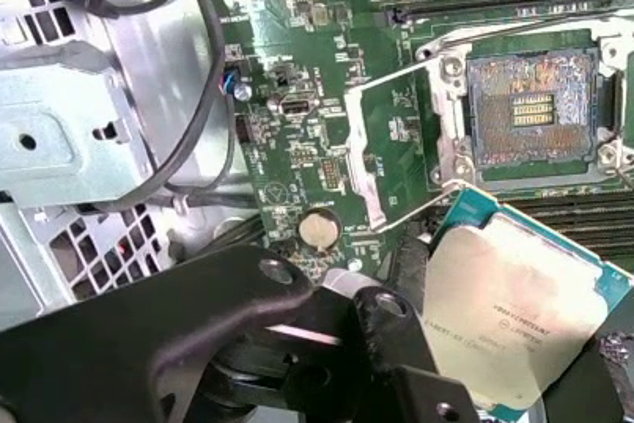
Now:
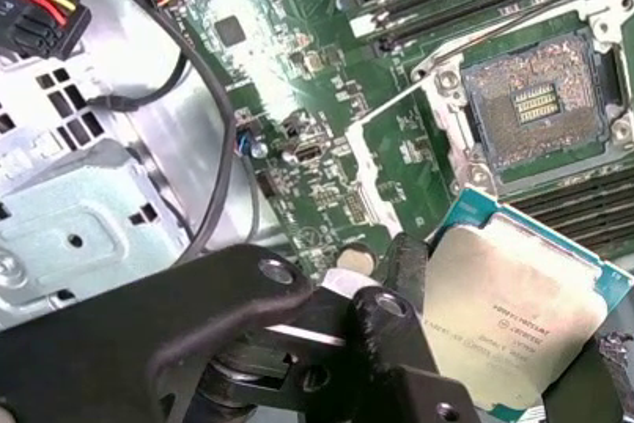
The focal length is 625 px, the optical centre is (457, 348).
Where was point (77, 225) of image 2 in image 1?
[34, 125]
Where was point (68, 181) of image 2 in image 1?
[33, 76]
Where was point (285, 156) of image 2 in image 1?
[269, 104]
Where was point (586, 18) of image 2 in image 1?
[597, 39]
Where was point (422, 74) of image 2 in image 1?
[427, 55]
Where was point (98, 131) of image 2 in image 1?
[68, 30]
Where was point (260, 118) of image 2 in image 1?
[250, 59]
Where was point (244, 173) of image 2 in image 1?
[224, 113]
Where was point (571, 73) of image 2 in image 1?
[572, 88]
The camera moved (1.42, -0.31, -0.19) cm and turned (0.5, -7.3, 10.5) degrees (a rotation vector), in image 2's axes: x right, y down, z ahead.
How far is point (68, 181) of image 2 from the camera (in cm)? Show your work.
Same point in image 1: (33, 76)
Lens distortion: small
Corrected for the turn = (33, 76) rotated by (-0.5, 7.3, -10.5) degrees = (104, 171)
Parallax in x = 104 - 68 = 36 px
Pixels from centre = 104 - 457 = -353 px
Depth = (focal length · move right - pixels from centre · move ahead) / parallax = (625 · 1.42 - (-353) · (-0.19)) / 36 = (887.5 - 67.07) / 36 = 820.43 / 36 = 22.8 cm
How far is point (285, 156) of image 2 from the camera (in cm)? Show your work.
Same point in image 1: (269, 104)
Lens distortion: small
Corrected for the turn = (269, 104) rotated by (-0.5, 7.3, -10.5) degrees = (314, 148)
Parallax in x = 314 - 285 = 29 px
Pixels from centre = 314 - 457 = -143 px
Depth = (focal length · move right - pixels from centre · move ahead) / parallax = (625 · 1.42 - (-143) · (-0.19)) / 29 = (887.5 - 27.17) / 29 = 860.33 / 29 = 29.7 cm
